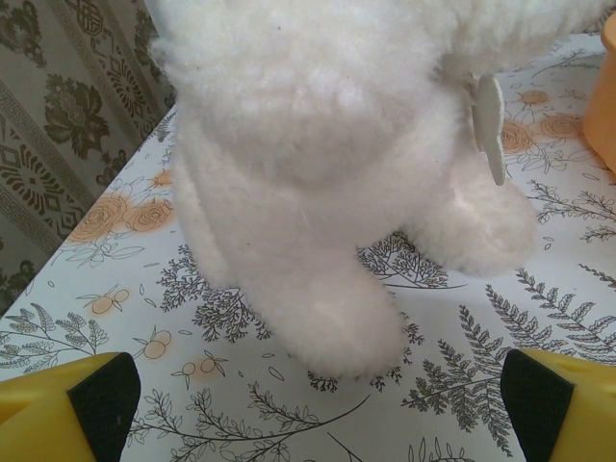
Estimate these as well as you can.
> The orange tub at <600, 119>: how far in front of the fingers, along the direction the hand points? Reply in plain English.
The approach depth from the fingertips to the orange tub at <600, 119> is about 14.9 cm.
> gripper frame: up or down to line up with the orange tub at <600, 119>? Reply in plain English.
In the gripper frame, pointing straight at the orange tub at <600, 119> requires the gripper to move up.
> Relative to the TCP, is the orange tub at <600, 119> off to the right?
yes
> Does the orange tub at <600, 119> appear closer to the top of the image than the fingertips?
Yes.
